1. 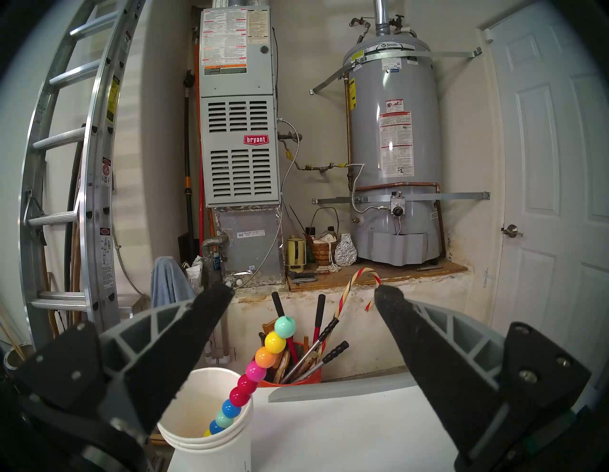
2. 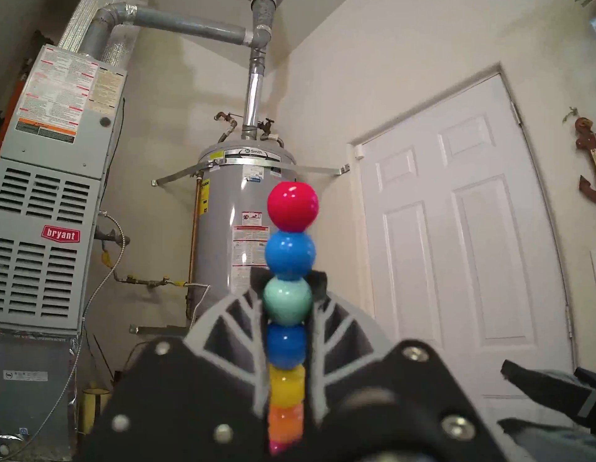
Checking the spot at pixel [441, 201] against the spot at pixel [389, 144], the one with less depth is the spot at pixel [441, 201].
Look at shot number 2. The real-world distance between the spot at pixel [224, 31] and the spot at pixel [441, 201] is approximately 1.44 metres.
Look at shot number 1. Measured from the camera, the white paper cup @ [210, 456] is 0.15 metres away.
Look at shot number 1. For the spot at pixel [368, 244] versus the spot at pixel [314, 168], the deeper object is the spot at pixel [314, 168].
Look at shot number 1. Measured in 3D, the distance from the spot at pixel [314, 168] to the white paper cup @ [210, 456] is 1.75 metres.
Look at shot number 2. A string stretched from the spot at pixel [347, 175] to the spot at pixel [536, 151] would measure 0.92 metres.
